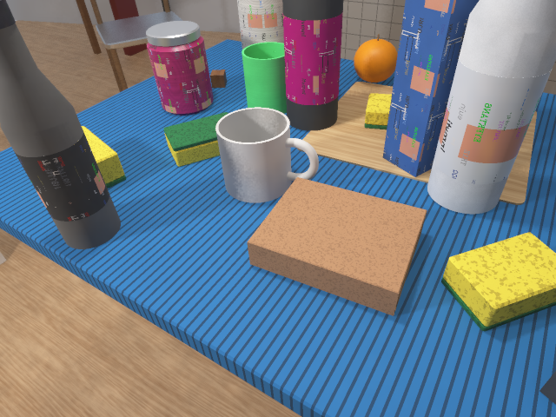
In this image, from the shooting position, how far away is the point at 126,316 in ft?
4.183

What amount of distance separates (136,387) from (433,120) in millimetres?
1048

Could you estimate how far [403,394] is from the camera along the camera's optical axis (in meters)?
0.289

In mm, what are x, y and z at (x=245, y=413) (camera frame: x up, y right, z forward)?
(-531, -84, 1029)

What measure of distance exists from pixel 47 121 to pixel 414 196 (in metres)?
0.376

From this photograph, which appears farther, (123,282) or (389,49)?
(389,49)

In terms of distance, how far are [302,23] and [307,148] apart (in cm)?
17.0

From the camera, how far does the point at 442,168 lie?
0.418 metres

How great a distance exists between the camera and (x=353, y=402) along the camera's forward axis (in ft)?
0.939

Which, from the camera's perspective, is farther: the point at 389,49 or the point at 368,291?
the point at 389,49

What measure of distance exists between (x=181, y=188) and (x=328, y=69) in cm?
24.6

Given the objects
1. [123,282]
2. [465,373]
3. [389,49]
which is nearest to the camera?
[465,373]

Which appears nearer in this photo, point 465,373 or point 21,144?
point 465,373

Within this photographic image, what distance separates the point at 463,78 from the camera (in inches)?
14.11

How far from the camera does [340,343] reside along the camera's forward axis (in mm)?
322

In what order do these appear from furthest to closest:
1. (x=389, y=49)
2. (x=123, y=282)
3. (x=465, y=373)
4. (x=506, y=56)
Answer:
(x=389, y=49), (x=123, y=282), (x=506, y=56), (x=465, y=373)

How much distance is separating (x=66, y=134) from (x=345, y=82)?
495mm

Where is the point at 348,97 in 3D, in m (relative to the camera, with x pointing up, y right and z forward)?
(0.181, 0.116, 0.652)

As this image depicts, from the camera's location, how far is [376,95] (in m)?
0.592

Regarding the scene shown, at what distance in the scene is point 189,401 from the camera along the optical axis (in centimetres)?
106.0

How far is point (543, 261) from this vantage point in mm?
332

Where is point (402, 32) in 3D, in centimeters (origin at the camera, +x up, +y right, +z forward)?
(18.2, 12.9, 41.2)

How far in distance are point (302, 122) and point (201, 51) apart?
0.616 ft
